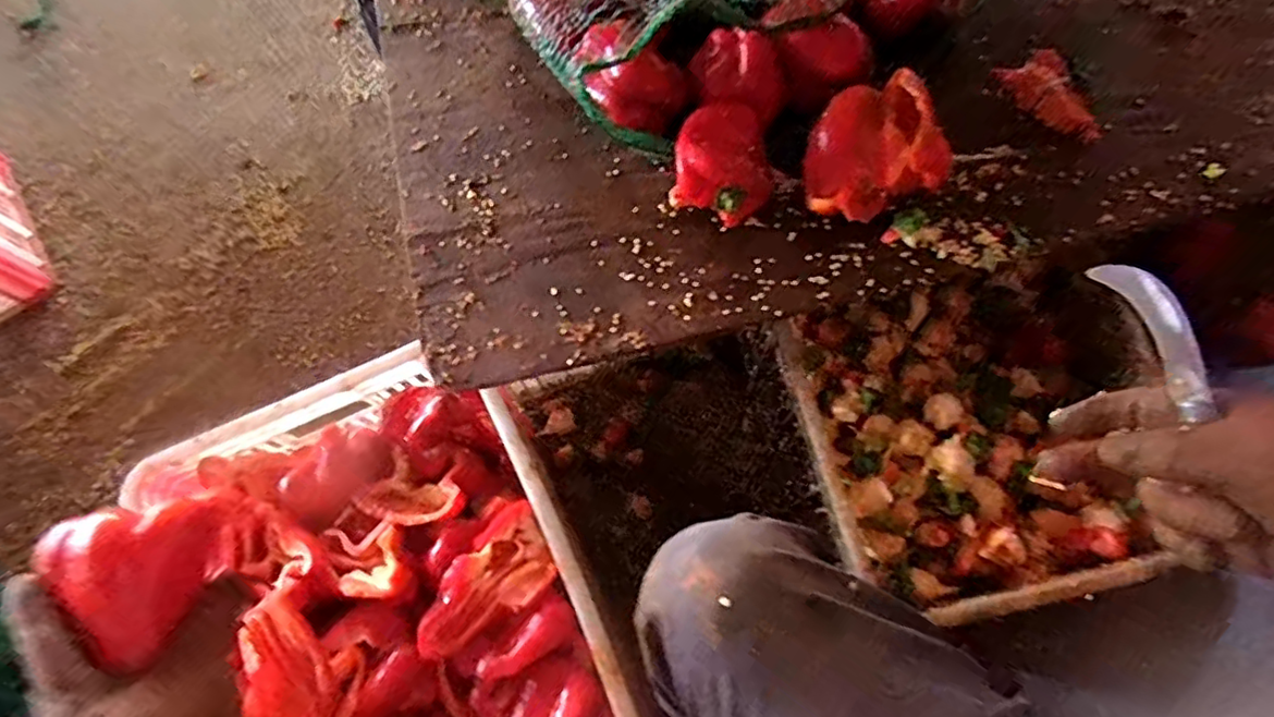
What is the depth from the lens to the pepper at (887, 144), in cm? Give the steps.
Opposite edges: (805, 202), (950, 144)
Actual size parallel to the image plane ~ 14.4 cm
Size in the image = sqrt((950 - 805)**2 + (202 - 144)**2) = 156 px
Focal length ~ 640 px
Distance from the camera = focal length * actual size / size in the image = 640 * 14.4 / 156 = 59.1 cm
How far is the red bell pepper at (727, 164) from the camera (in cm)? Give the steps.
Opposite edges: (724, 101), (724, 227)
Actual size parallel to the image plane ~ 11.5 cm
Size in the image = 227 - 101 = 126 px
Distance from the camera = focal length * actual size / size in the image = 640 * 11.5 / 126 = 58.4 cm
